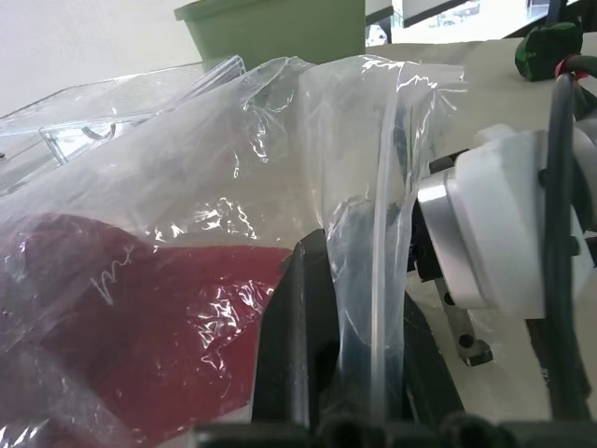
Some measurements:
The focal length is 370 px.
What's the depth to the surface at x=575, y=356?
7.5 centimetres
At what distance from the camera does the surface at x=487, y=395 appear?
15.6 centimetres
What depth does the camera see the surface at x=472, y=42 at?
54.6 centimetres
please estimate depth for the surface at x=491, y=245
9.4 centimetres
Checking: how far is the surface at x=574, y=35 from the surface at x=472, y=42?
19.8 centimetres
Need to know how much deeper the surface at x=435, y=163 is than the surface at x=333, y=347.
4.9 centimetres
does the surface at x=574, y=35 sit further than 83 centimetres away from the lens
no
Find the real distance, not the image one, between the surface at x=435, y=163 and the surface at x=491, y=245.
3.1 centimetres
